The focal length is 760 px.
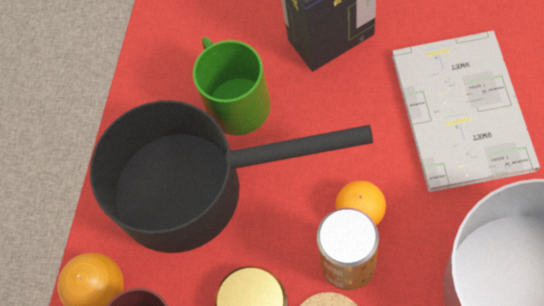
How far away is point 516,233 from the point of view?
0.916 metres

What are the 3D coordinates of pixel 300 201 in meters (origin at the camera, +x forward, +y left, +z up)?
(0.963, -0.036, -0.062)

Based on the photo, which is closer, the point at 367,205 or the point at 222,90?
the point at 367,205

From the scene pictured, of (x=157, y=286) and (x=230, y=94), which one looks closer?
(x=157, y=286)

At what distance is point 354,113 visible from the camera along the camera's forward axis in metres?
1.003

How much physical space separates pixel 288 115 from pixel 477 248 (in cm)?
29.5

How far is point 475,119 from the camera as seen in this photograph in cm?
96.6

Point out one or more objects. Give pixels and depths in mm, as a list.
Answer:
- can (348, 248): 808 mm
- pot (184, 172): 990 mm
- book (463, 112): 972 mm
- mug (230, 81): 1036 mm

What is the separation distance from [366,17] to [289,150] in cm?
23.3

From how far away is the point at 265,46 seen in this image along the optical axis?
1056 millimetres

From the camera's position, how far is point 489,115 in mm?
966

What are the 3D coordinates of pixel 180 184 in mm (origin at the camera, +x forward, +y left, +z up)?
(984, 118, -41)

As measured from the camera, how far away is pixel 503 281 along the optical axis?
895 mm

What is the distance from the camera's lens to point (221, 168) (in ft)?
3.239

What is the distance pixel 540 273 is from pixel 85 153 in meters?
1.169

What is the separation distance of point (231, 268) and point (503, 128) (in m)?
0.384

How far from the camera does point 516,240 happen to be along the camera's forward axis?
2.993 ft
